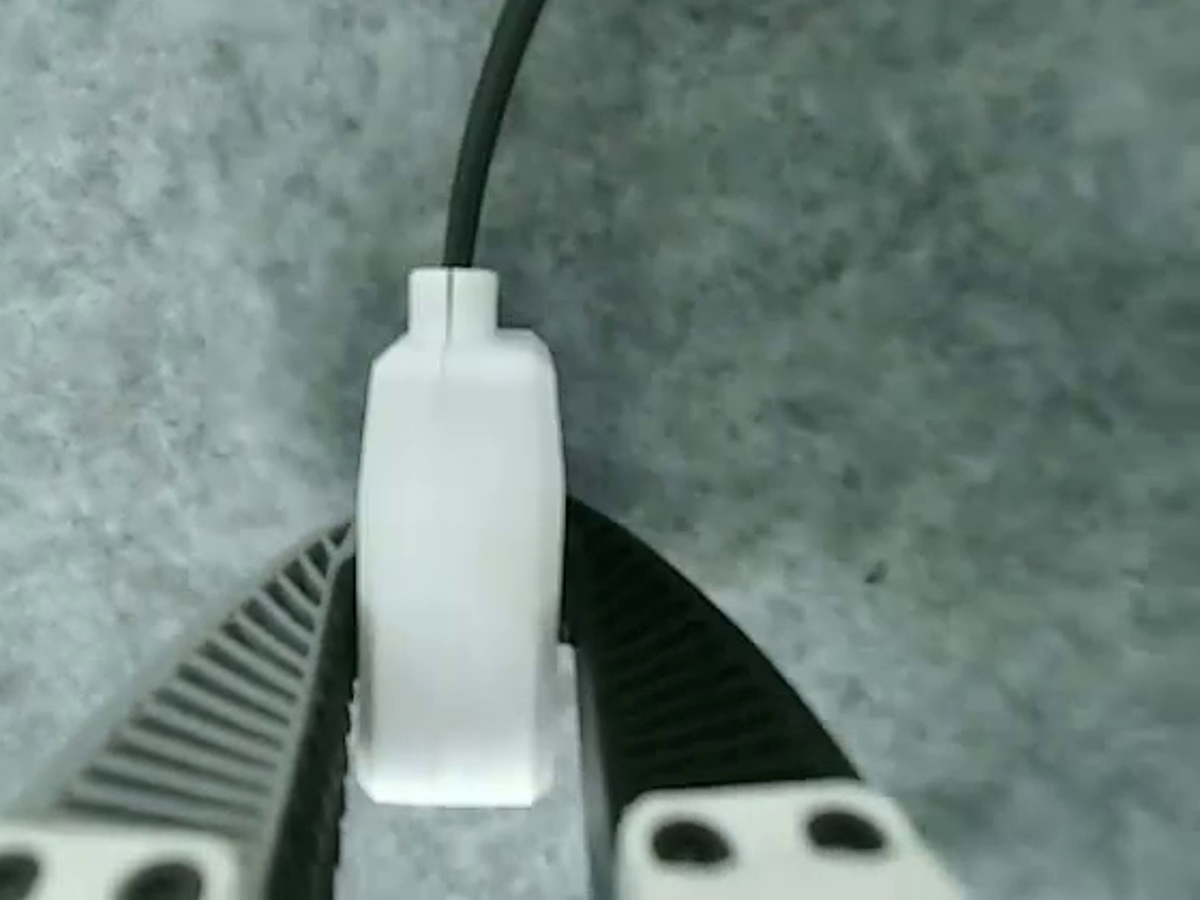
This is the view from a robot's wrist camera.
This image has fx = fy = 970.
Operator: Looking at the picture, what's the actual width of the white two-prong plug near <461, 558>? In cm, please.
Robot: about 2.1 cm
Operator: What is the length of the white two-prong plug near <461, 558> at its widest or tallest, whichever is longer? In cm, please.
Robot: about 5.6 cm
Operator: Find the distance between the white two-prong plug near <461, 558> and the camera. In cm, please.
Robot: about 10.0 cm
